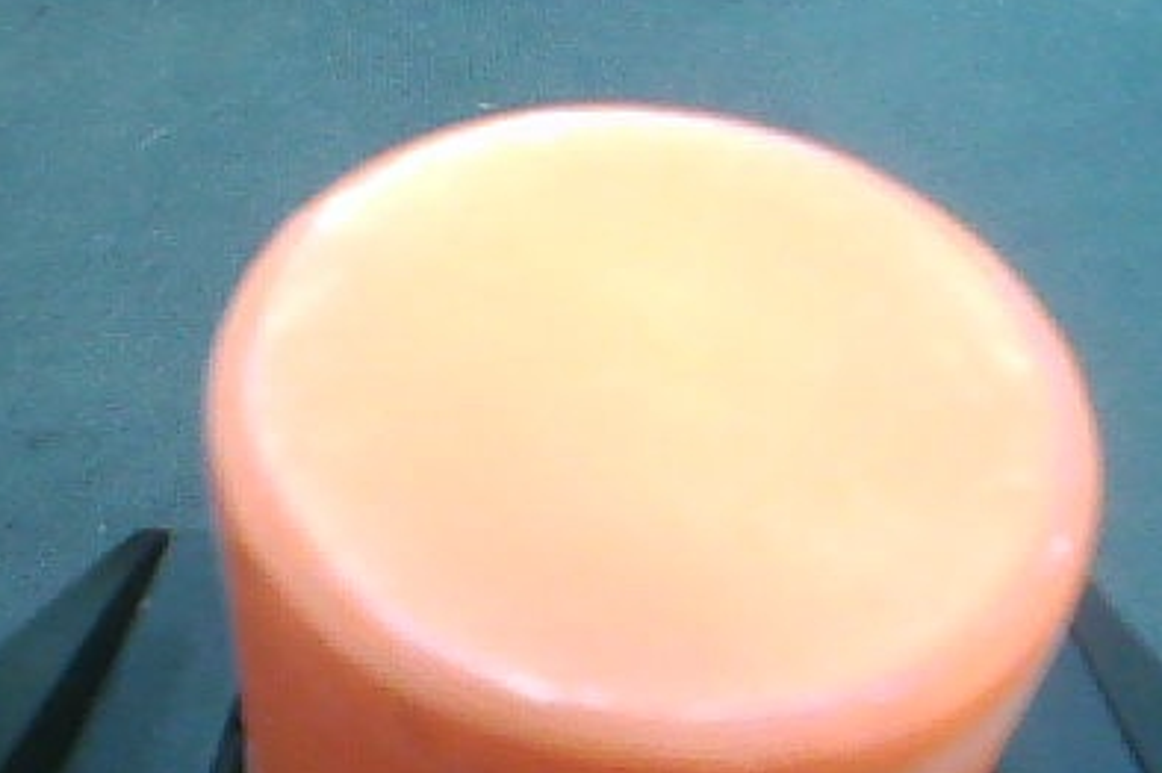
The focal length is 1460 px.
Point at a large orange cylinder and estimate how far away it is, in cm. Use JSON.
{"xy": [656, 461], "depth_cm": 7.8}
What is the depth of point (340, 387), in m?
0.08
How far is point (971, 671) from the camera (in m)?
0.07
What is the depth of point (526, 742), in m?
0.07
